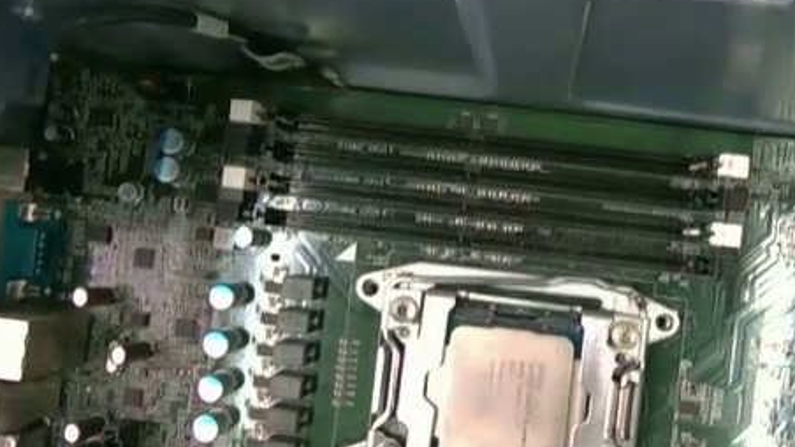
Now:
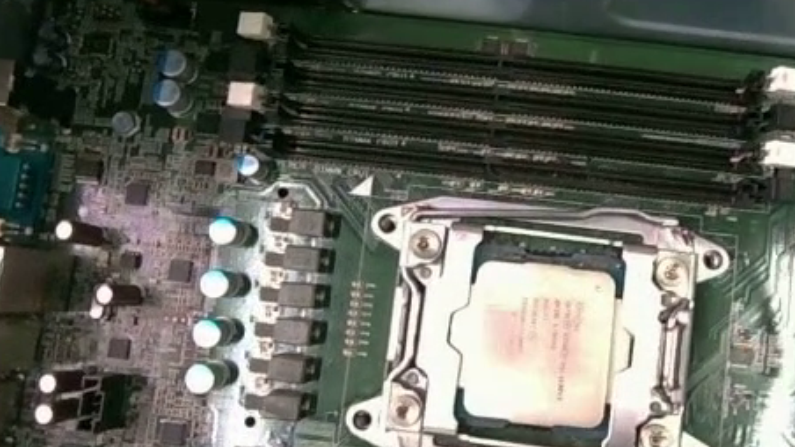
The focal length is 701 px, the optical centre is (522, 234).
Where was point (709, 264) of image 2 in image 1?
[661, 326]
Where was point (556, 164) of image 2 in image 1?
[523, 234]
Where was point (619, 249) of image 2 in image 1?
[579, 313]
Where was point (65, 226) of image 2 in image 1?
[81, 293]
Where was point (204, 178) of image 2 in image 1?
[204, 244]
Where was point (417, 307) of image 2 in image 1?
[397, 364]
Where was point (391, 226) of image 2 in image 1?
[373, 289]
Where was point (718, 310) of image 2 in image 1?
[668, 367]
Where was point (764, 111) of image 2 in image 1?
[713, 191]
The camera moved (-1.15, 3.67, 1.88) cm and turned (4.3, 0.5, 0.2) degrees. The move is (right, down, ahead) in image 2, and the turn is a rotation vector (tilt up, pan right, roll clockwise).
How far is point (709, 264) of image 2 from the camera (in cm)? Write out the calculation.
Same point in image 1: (661, 326)
Lens distortion: small
Corrected for the turn = (661, 326) rotated by (-4.3, -0.5, -0.2) degrees = (657, 379)
Shift in y = 379 - 264 = 115 px
Pixels from centre = 379 - 234 = 145 px
Depth = (focal length * move down - pixels from centre * move ahead) / shift = (701 * 3.67 - 145 * 1.88) / 115 = (2572.67 - 272.6) / 115 = 2300.07 / 115 = 20.0 cm
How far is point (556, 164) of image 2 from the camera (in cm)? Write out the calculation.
Same point in image 1: (523, 234)
Lens distortion: small
Corrected for the turn = (523, 234) rotated by (-4.3, -0.5, -0.2) degrees = (517, 287)
Shift in y = 287 - 164 = 123 px
Pixels from centre = 287 - 234 = 53 px
Depth = (focal length * move down - pixels from centre * move ahead) / shift = (701 * 3.67 - 53 * 1.88) / 123 = (2572.67 - 99.64) / 123 = 2473.03 / 123 = 20.1 cm
